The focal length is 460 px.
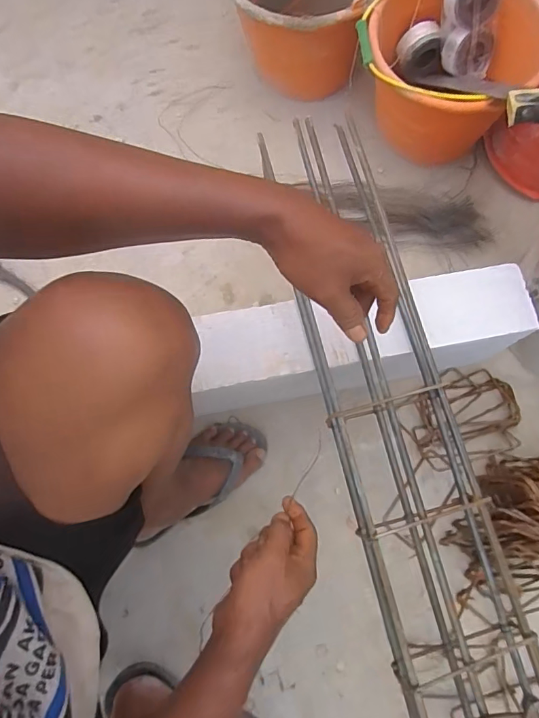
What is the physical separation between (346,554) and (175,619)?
28.4cm

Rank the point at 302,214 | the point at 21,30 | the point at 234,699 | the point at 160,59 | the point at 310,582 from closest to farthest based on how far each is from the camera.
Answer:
1. the point at 302,214
2. the point at 234,699
3. the point at 310,582
4. the point at 160,59
5. the point at 21,30

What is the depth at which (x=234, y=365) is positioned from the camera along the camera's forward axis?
60.2cm

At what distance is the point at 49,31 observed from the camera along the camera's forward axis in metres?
1.130

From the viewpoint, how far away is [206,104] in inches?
39.39

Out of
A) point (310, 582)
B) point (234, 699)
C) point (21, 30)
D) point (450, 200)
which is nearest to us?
point (234, 699)

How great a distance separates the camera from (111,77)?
1.054 meters

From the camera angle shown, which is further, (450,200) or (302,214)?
(450,200)

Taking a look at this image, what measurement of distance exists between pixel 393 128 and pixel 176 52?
1.848ft

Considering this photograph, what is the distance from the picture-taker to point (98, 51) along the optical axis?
1.061 m

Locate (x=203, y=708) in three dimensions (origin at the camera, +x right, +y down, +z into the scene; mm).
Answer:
(-46, 252, 348)

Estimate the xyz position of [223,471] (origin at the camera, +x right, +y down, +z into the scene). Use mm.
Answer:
(-67, 170, 722)

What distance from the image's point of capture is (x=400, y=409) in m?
0.799

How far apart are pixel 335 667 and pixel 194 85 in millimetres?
1149

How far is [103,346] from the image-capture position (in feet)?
0.998

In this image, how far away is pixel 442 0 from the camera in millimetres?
774

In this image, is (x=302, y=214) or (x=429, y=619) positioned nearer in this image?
(x=302, y=214)

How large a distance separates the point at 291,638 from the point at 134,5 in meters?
1.365

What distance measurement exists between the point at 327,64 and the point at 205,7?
14.71 inches

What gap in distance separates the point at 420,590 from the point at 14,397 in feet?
2.196

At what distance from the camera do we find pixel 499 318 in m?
0.615

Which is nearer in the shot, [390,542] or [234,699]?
[234,699]

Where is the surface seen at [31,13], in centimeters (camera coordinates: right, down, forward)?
(-58.4, -86.0, 114.2)
